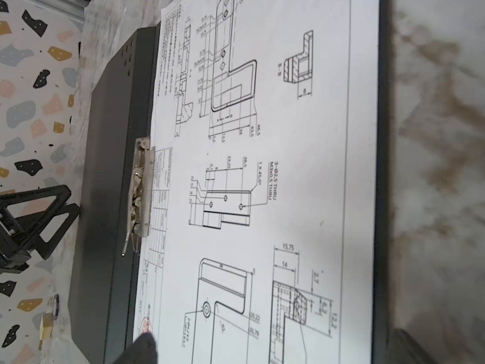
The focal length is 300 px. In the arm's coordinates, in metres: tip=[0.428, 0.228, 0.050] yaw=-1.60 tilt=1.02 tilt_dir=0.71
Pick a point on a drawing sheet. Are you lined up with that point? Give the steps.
Drawing sheet: pixel (268, 190)
Where the gripper would land if lowered straight down: (324, 329)
Offset right in the image ≈ -0.029 m
Offset up in the image ≈ 0.054 m
Image right, in the arm's axes = (cos(yaw), sin(yaw)) = (cos(-1.60), sin(-1.60)) = (-0.029, -1.000)
Image up, in the arm's axes = (-sin(yaw), cos(yaw)) = (1.000, -0.029)
Move = offset right × image right + offset up × image up = -0.029 × (-0.029, -1.000) + 0.054 × (1.000, -0.029) = (0.055, 0.027) m
Goal = tip + move = (0.428, 0.228) + (0.055, 0.027) = (0.483, 0.255) m
Distance to move = √(0.055² + 0.027²) = 0.061 m
Lined up (within 0.02 m)? 0.061 ≥ 0.02, so no
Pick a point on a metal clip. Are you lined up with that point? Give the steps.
Metal clip: pixel (141, 190)
Where the gripper would land if lowered straight down: (324, 329)
Offset right in the image ≈ -0.193 m
Offset up in the image ≈ 0.075 m
Image right, in the arm's axes = (cos(yaw), sin(yaw)) = (cos(-1.60), sin(-1.60)) = (-0.029, -1.000)
Image up, in the arm's axes = (-sin(yaw), cos(yaw)) = (1.000, -0.029)
Move = offset right × image right + offset up × image up = -0.193 × (-0.029, -1.000) + 0.075 × (1.000, -0.029) = (0.081, 0.191) m
Goal = tip + move = (0.428, 0.228) + (0.081, 0.191) = (0.509, 0.419) m
Distance to move = √(0.081² + 0.191²) = 0.207 m
Lined up (within 0.02 m)? 0.207 ≥ 0.02, so no
